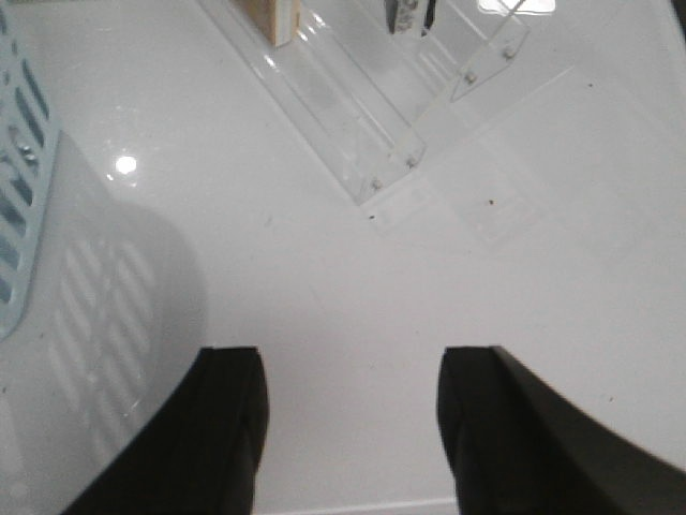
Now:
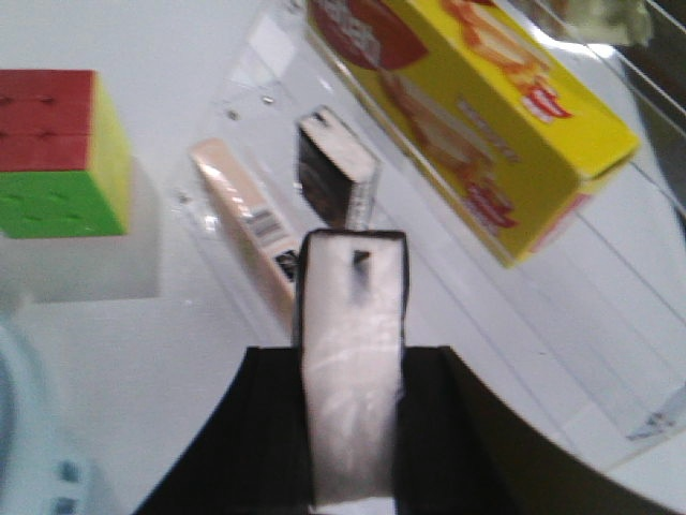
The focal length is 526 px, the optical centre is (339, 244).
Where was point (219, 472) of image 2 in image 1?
on the gripper
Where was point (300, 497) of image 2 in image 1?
on the gripper
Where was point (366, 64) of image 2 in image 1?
out of view
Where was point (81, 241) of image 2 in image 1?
out of view
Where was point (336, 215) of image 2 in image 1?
out of view
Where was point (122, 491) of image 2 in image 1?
[105, 150]
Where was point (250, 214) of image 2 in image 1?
out of view
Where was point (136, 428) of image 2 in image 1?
[114, 103]
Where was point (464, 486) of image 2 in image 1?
on the gripper
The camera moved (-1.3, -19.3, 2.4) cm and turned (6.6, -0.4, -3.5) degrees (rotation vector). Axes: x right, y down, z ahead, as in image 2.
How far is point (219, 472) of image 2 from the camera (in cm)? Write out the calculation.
Match in image 1: it moves with the camera, so can't triangulate
Estimated depth ≈ 7.5 cm
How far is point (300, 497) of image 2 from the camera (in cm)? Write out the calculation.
Match in image 1: it moves with the camera, so can't triangulate
Estimated depth ≈ 7.2 cm
